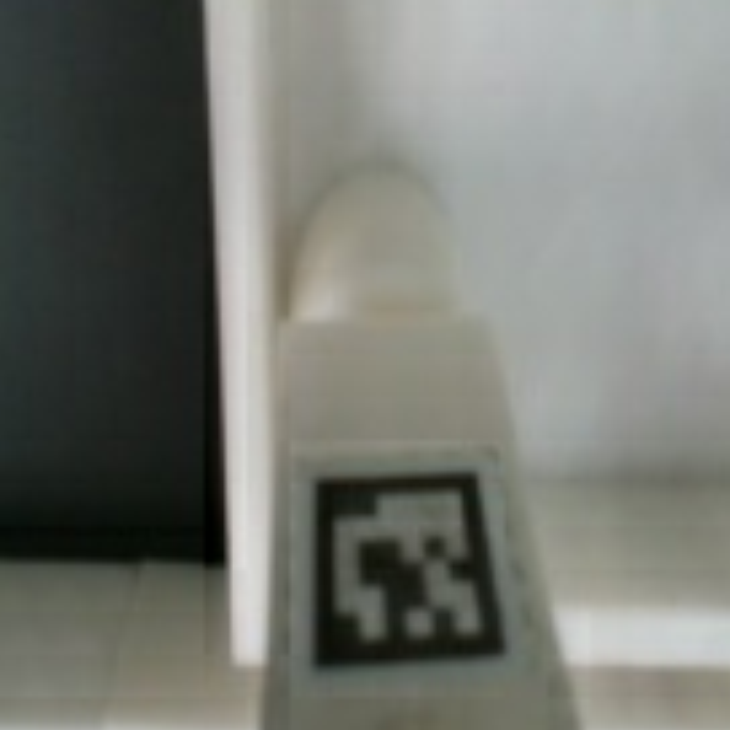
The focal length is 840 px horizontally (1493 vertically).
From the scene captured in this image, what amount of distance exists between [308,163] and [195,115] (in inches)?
0.81

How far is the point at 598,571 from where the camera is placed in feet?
0.513

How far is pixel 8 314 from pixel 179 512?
0.124 feet

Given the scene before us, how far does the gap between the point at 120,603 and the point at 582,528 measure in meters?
0.091

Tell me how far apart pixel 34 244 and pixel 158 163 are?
2.4 cm

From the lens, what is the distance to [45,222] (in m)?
0.160

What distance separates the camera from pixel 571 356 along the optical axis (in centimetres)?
16.3

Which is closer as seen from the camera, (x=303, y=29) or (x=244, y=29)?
(x=244, y=29)

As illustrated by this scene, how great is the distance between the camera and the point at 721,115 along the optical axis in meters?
0.152

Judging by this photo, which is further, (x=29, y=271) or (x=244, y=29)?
(x=29, y=271)

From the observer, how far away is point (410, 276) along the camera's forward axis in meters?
0.134

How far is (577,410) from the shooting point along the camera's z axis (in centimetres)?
16.6

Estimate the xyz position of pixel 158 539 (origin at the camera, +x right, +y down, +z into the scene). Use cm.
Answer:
(-4.2, 2.0, 17.6)

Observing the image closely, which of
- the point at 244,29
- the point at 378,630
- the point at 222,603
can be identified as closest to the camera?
the point at 378,630

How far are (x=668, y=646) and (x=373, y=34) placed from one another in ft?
0.266

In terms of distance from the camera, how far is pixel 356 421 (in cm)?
11.1

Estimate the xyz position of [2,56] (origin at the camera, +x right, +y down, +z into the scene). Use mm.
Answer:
(-62, -30, 153)

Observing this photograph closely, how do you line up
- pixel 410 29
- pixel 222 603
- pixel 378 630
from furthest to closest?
1. pixel 222 603
2. pixel 410 29
3. pixel 378 630

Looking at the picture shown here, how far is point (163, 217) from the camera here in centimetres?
16.0

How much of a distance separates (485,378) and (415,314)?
16 millimetres

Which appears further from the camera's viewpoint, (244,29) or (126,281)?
(126,281)

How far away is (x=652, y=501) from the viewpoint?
0.169m

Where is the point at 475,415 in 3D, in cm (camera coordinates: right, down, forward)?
(1.5, 0.4, 11.1)
